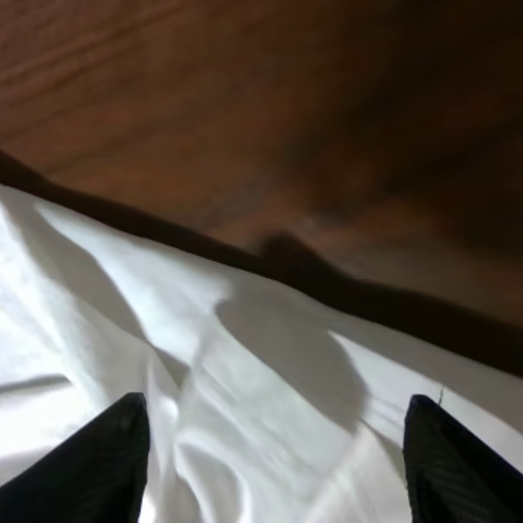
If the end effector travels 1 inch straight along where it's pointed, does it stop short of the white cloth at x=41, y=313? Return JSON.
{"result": true}

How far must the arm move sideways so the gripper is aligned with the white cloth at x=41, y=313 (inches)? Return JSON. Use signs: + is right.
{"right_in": -3.7}

